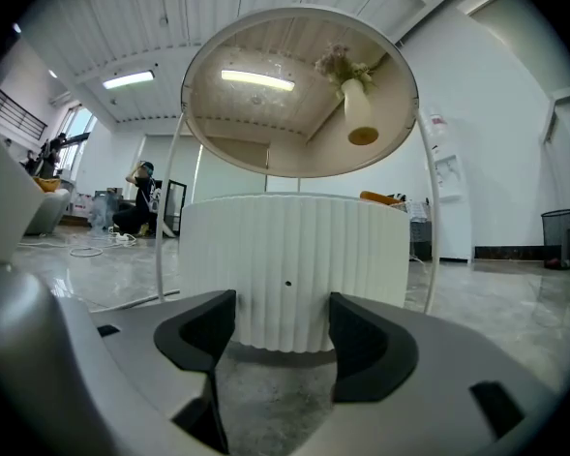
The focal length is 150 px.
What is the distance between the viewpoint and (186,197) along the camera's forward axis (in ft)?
9.948

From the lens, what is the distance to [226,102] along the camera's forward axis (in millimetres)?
251

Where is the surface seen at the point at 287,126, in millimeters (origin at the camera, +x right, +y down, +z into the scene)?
(8, -275, 347)

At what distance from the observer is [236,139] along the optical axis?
1.274ft

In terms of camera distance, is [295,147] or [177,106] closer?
[295,147]

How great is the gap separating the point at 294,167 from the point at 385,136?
0.337 meters

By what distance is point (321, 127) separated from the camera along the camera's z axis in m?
0.346

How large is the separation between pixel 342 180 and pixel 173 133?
4.096 metres

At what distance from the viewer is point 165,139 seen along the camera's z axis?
280.6cm

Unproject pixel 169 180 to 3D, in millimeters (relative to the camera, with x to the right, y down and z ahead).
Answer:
(-2155, -868, 2244)

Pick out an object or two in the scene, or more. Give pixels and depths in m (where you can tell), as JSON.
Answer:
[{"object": "vase", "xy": [353, 104], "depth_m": 0.248}, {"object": "drawer", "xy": [293, 266]}]

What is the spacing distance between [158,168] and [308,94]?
4275 millimetres

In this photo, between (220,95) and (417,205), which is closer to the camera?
(220,95)

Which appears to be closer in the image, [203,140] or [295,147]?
[203,140]

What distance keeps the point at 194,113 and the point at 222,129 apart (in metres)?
0.087

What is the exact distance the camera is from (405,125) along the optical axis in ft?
0.815

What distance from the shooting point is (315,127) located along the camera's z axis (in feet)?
1.140

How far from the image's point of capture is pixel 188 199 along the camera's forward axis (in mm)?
3044
